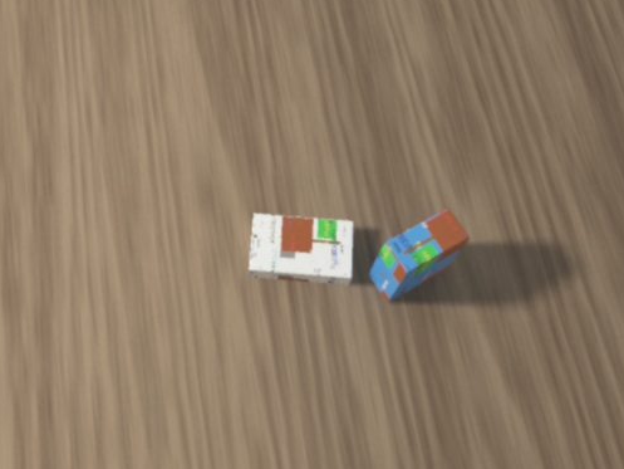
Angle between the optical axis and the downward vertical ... 21°
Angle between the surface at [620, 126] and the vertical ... 90°
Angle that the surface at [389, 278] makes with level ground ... 90°
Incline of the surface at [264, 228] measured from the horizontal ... 0°
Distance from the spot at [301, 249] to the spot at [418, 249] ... 10.4 cm
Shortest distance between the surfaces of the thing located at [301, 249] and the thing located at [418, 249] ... 1.6 cm
